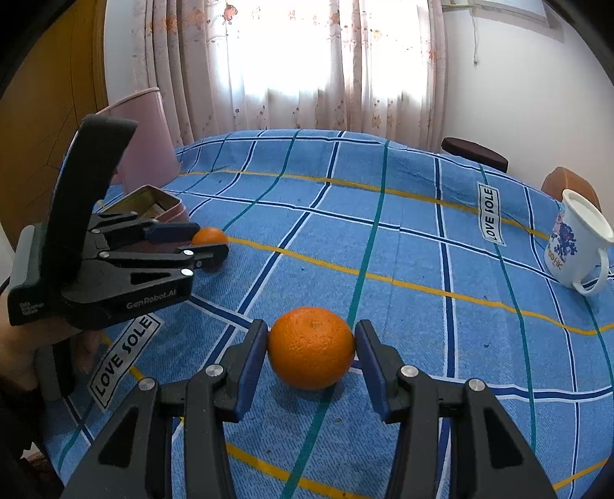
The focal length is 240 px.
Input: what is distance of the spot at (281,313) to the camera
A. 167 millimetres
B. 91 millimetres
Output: A.
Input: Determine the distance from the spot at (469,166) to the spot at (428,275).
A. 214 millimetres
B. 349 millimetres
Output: A.
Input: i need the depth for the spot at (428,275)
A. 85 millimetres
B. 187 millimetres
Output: B.
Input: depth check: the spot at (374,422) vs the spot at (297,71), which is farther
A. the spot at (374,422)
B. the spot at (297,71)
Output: B.
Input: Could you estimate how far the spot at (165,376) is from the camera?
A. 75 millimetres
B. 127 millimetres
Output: B.
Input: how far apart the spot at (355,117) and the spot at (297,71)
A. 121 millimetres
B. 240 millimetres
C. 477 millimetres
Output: C.
